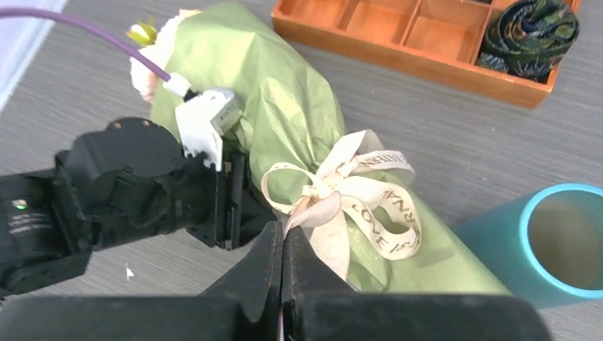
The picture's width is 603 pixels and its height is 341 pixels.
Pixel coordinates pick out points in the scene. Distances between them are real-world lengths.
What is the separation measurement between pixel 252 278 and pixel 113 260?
477mm

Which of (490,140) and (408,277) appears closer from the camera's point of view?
(408,277)

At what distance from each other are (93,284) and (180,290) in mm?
118

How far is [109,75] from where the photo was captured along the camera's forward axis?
1.897 feet

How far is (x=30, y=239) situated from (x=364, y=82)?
41.0 centimetres

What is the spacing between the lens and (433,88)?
1.667 ft

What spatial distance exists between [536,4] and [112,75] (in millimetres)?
552

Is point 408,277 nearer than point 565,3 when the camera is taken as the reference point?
Yes

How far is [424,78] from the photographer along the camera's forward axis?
0.513 metres

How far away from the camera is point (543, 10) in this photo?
16.76 inches

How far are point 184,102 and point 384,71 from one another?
10.75 inches

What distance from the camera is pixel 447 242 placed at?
23.6cm

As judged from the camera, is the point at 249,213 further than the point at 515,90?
No

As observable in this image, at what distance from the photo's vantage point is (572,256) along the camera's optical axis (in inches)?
11.50

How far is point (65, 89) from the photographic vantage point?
582 mm

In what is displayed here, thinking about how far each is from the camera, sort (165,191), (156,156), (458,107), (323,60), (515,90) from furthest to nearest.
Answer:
(323,60), (458,107), (515,90), (165,191), (156,156)

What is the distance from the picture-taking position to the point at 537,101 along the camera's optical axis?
463mm

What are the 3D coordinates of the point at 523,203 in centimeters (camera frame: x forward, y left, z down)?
(25.9, -14.5, 2.2)

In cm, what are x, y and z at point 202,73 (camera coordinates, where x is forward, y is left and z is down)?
(38.6, 9.7, -9.6)

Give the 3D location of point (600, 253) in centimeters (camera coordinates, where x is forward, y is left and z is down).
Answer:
(26.4, -20.0, 5.6)

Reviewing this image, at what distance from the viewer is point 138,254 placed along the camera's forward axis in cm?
49.3

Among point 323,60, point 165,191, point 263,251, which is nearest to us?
point 263,251

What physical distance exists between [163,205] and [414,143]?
1.019 feet
